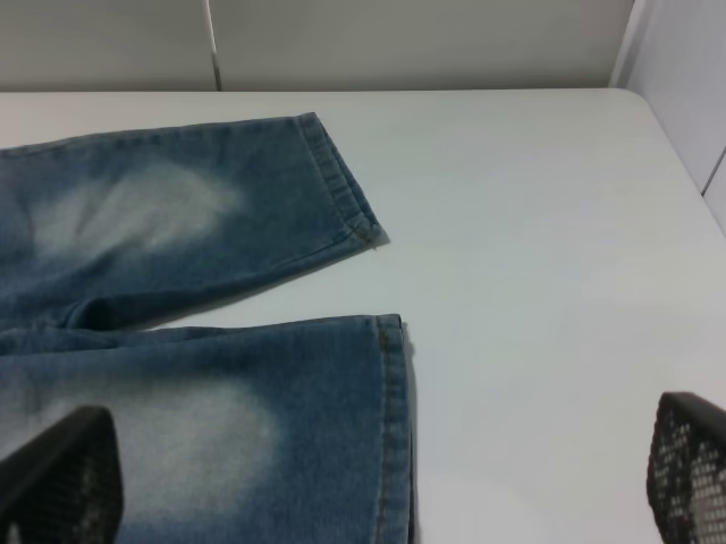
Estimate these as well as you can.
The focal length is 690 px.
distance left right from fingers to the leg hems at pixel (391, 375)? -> right 24 millimeters
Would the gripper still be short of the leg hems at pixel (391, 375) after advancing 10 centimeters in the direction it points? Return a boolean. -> true
